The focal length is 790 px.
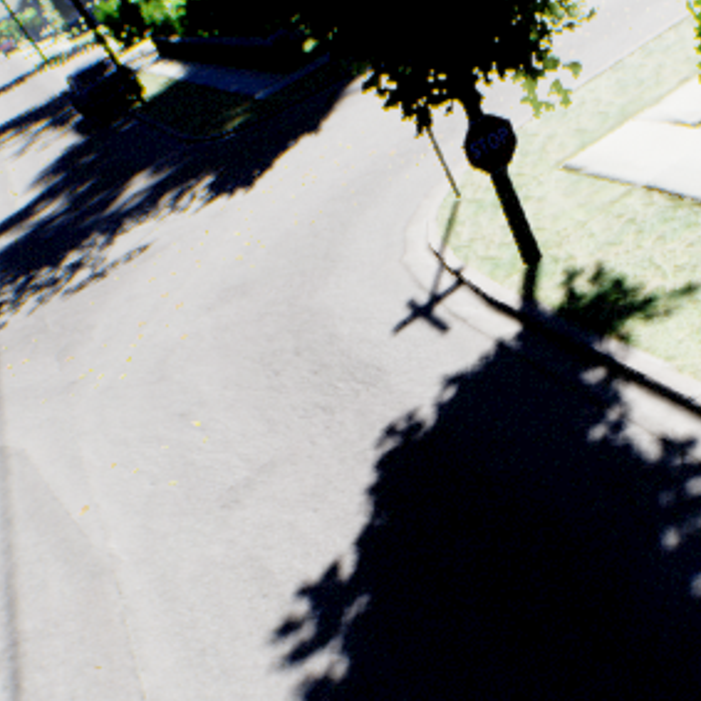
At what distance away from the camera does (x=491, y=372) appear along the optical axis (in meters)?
7.15

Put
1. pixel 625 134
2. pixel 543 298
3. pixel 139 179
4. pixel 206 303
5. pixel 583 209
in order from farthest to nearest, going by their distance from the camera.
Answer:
pixel 139 179 → pixel 206 303 → pixel 625 134 → pixel 583 209 → pixel 543 298

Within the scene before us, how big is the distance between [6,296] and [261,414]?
1063cm

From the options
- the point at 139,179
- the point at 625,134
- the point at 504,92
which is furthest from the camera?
the point at 139,179

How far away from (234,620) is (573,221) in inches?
208

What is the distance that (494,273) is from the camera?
27.5 feet

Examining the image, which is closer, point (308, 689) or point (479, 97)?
point (308, 689)

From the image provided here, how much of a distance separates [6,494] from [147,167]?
1308 cm

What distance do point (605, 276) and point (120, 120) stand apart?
25648mm

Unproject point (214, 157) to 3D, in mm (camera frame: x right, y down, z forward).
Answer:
(-2766, -4143, 19007)

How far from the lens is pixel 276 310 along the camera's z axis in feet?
34.6

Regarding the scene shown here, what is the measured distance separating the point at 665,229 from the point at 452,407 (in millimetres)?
2758

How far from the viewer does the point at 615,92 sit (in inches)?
426

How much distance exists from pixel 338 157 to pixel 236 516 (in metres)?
8.88

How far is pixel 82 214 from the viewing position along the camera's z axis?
802 inches

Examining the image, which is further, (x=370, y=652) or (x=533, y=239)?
(x=533, y=239)

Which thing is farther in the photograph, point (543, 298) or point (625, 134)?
point (625, 134)

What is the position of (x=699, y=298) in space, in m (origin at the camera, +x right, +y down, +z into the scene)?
(2.93, -0.45, 6.29)

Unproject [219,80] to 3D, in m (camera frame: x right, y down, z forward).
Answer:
(-3.68, -8.12, 26.73)

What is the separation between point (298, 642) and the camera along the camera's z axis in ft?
18.4

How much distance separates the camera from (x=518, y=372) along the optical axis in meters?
6.94

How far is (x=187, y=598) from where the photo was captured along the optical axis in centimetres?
669

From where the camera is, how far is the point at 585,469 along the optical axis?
5.55 m
